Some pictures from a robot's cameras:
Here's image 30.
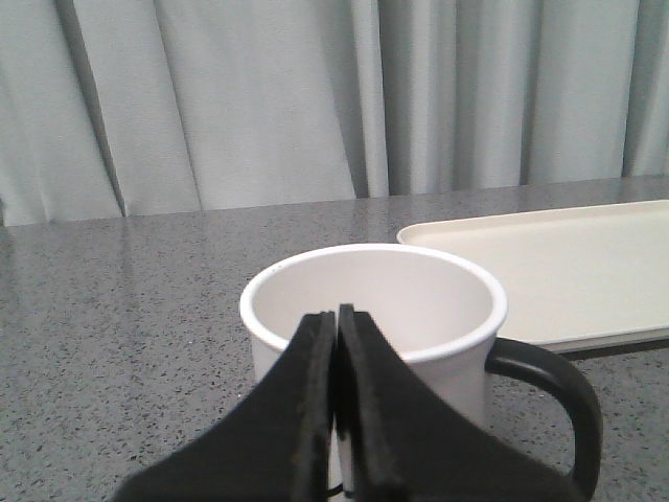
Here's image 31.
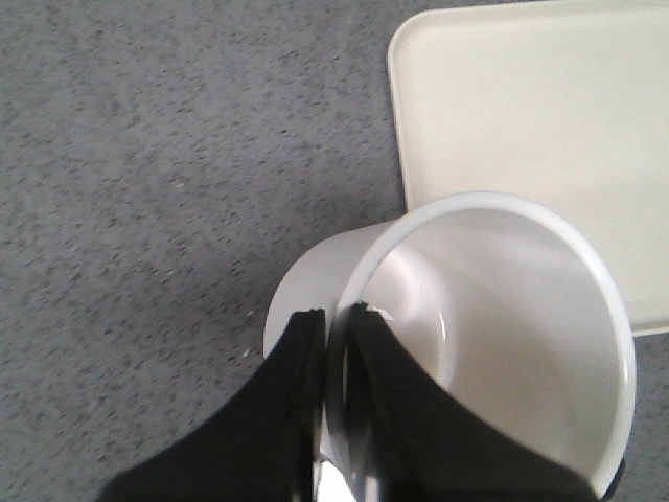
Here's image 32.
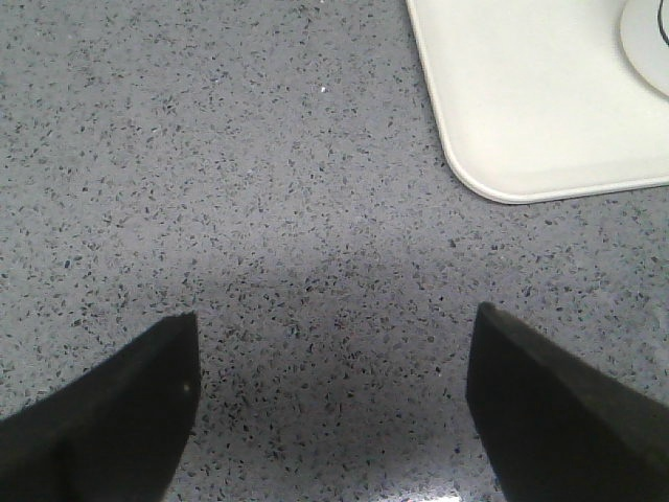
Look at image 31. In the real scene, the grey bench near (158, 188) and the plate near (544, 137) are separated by 0.246m, point to point.
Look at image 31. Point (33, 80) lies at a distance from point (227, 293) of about 0.182m.
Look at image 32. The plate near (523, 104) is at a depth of 0.279m.
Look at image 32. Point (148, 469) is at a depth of 0.088m.
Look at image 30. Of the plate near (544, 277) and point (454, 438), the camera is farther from the plate near (544, 277).
